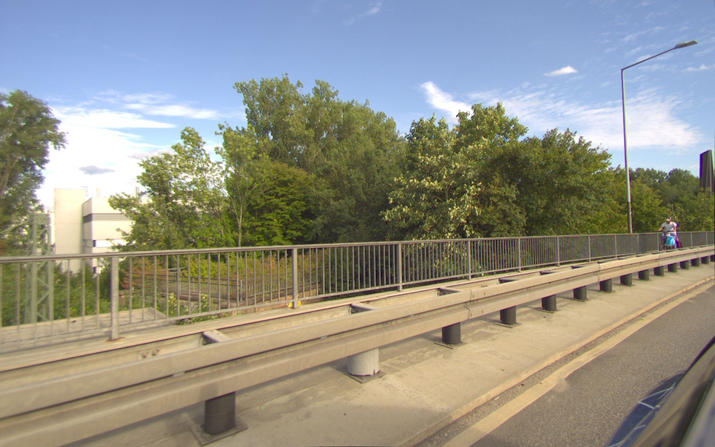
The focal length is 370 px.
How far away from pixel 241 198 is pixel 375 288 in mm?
17341

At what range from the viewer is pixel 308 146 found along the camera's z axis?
54.8 meters

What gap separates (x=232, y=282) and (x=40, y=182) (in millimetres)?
78996

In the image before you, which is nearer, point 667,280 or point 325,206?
point 667,280

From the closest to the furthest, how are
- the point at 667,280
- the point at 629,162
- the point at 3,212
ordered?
the point at 667,280 → the point at 629,162 → the point at 3,212

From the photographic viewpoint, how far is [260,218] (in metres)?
37.6

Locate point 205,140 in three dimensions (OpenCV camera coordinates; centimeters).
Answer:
(-1297, -662, 3243)

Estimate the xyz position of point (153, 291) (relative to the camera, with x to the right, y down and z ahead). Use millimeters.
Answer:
(-10933, 3801, 20285)

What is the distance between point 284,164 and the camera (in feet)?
123

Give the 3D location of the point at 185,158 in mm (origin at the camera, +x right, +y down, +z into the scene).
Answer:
(-15302, -5332, 33842)

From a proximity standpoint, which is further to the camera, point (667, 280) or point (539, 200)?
point (539, 200)

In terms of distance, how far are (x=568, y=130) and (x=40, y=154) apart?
86767 mm

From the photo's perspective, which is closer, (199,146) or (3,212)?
(199,146)

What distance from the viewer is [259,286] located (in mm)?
20032

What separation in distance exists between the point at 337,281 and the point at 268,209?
64.7 feet

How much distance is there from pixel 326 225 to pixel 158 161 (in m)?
16.7

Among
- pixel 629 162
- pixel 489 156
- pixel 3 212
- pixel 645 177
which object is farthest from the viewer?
pixel 3 212

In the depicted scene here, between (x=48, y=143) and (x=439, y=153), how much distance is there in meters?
87.0

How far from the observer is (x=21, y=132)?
6855cm

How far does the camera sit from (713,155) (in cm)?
5333

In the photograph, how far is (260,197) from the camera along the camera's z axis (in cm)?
3772

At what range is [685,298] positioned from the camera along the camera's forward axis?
7.23 metres

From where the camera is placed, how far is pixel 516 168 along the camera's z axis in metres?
20.1
